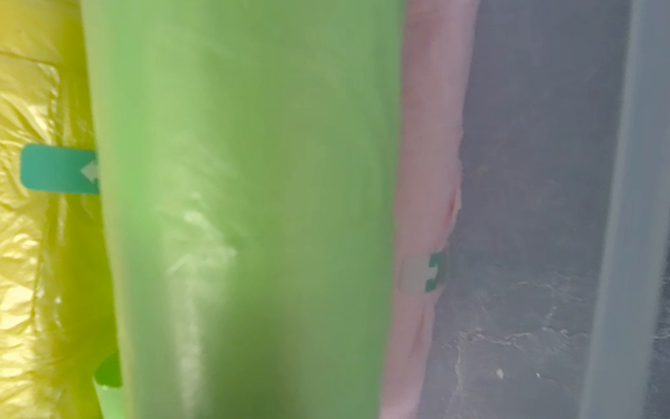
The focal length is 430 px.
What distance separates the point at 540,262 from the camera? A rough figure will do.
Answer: 18 centimeters.
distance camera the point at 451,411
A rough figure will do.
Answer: 18 centimeters.
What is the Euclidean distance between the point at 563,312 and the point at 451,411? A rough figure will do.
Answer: 6 centimeters.
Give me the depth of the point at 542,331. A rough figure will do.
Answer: 18 centimeters.
